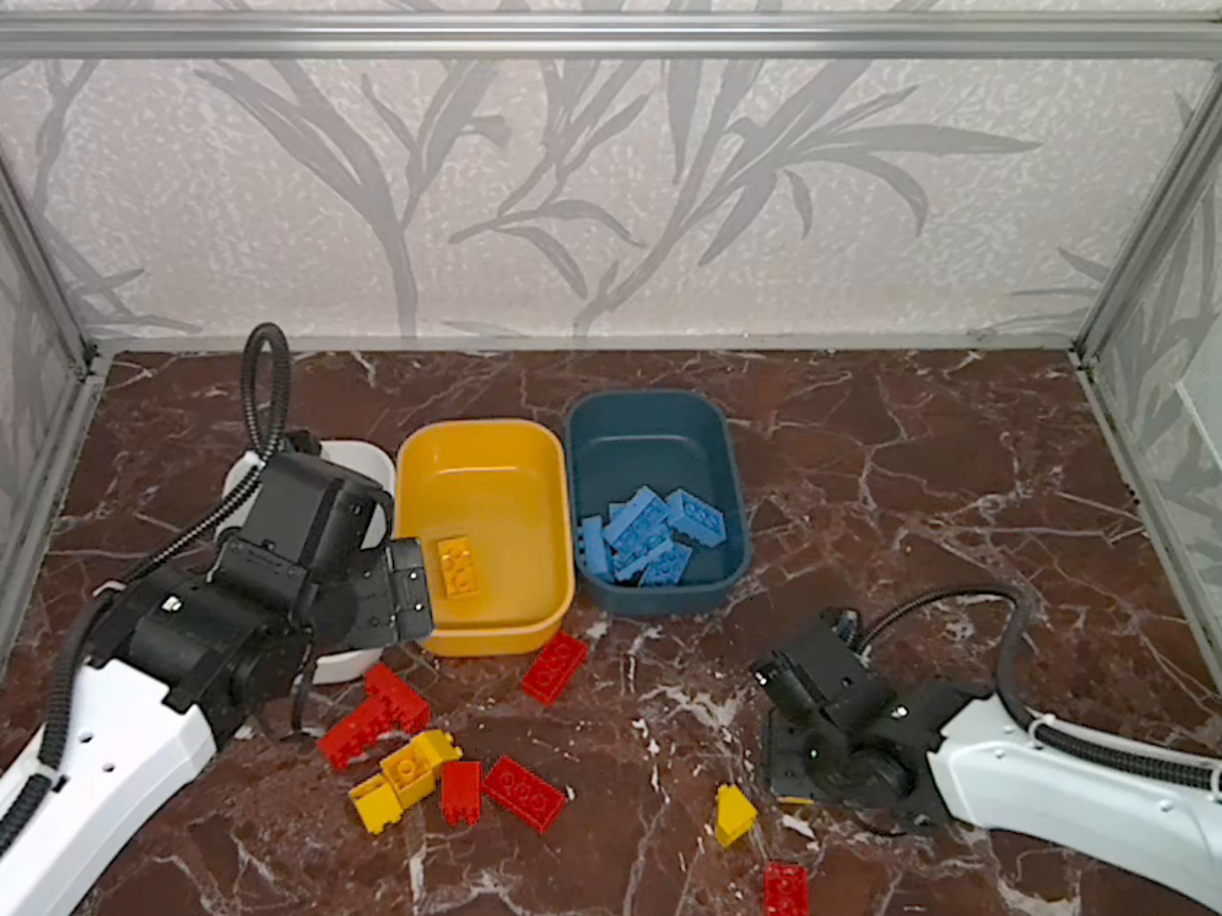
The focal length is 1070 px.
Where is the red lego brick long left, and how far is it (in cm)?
(348, 739), 90.3 cm
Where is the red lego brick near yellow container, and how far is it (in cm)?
(564, 654), 96.1 cm
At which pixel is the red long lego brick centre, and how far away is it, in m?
(510, 783), 0.889 m
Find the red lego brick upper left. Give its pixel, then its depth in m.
(390, 705), 0.919 m
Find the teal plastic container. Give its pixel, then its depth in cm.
(622, 442), 113.2 cm
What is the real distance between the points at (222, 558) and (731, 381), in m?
0.747
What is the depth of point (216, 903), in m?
0.846
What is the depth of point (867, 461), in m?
1.127
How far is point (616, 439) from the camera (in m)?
1.129
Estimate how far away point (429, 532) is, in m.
1.051
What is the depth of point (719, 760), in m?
0.918
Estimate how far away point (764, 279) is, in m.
1.211
